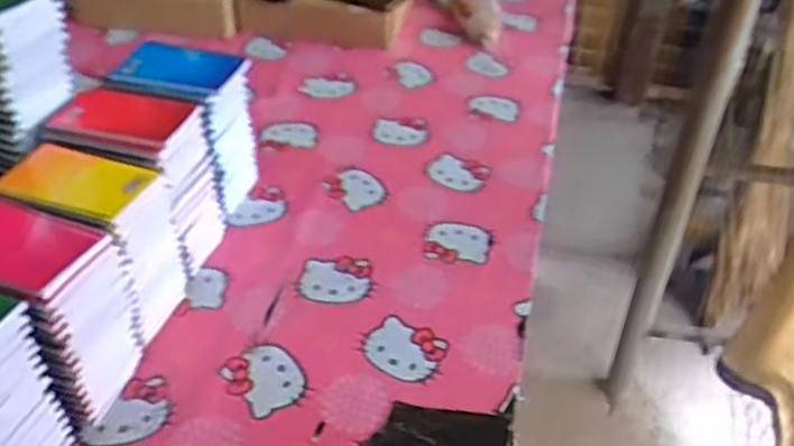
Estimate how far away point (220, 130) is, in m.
0.83
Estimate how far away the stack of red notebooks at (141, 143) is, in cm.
82.2
